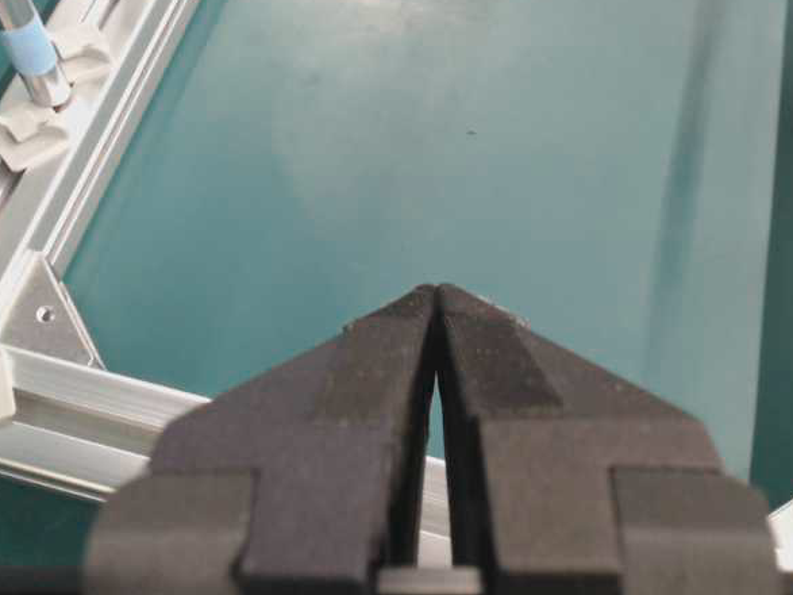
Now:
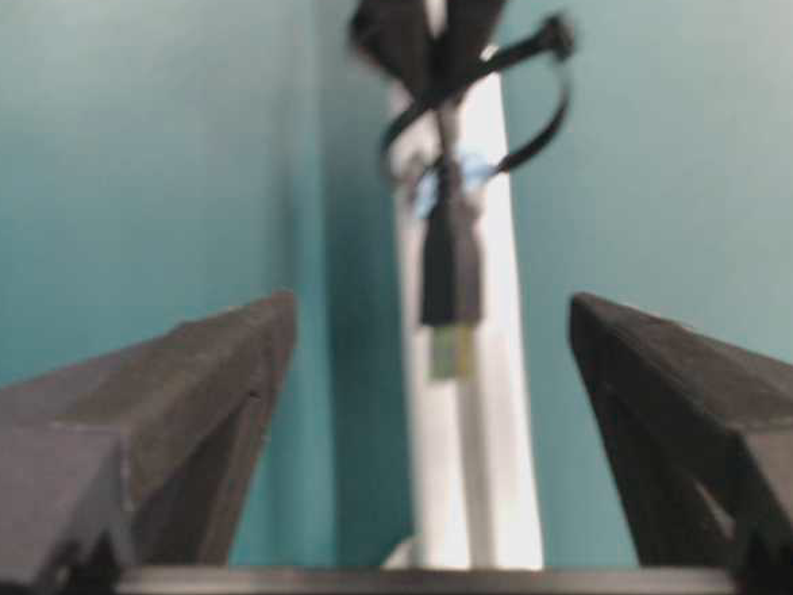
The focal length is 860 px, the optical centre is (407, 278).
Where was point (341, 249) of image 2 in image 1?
[781, 229]
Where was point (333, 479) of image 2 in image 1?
[749, 408]
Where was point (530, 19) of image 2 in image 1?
out of view
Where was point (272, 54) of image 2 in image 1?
[742, 70]
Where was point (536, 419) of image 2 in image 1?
out of view
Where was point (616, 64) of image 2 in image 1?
out of view
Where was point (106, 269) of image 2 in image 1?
[577, 184]
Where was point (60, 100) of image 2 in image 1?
[562, 53]
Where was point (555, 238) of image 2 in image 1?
out of view
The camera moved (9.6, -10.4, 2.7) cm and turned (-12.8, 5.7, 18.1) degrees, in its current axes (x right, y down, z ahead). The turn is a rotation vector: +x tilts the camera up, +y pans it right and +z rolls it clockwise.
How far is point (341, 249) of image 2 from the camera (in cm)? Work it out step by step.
Same point in image 1: (781, 229)
Lens distortion: small
Corrected for the turn = (781, 229) rotated by (12.8, -5.7, -18.1) degrees = (637, -66)
Disparity in y = -66 - 249 = -315 px
Pixels from centre = -66 - 278 = -344 px
Depth = (focal length * move down - pixels from centre * move ahead) / disparity = (860 * (-10.4) - (-344) * 2.7) / (-315) = (-8944 - (-928.8)) / (-315) = -8015.2 / (-315) = 25.4 cm
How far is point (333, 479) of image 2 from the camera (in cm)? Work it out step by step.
Same point in image 1: (749, 408)
Lens distortion: small
Corrected for the turn = (749, 408) rotated by (12.8, -5.7, -18.1) degrees = (648, 121)
Disparity in y = 121 - 479 = -358 px
Pixels from centre = 121 - 278 = -157 px
Depth = (focal length * move down - pixels from centre * move ahead) / disparity = (860 * (-10.4) - (-157) * 2.7) / (-358) = (-8944 - (-423.9)) / (-358) = -8520.1 / (-358) = 23.8 cm
